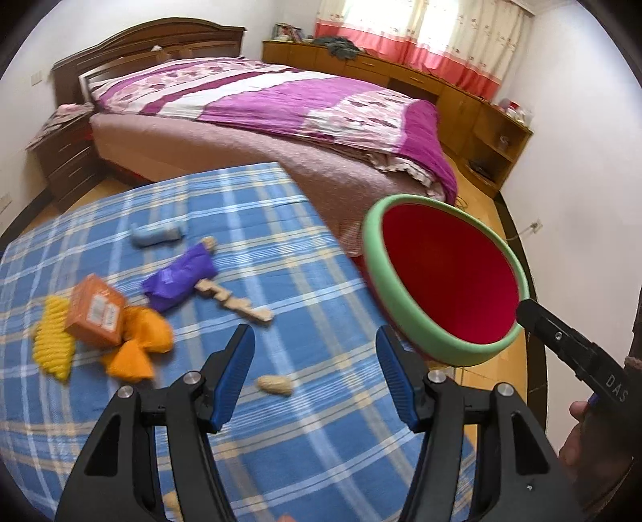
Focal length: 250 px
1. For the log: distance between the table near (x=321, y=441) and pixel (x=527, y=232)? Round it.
71 inches
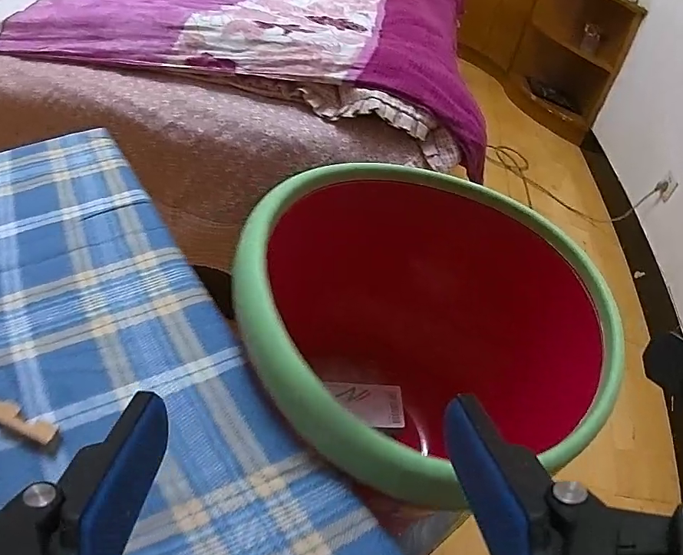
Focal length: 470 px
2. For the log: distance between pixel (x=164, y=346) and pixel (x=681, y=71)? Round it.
75 inches
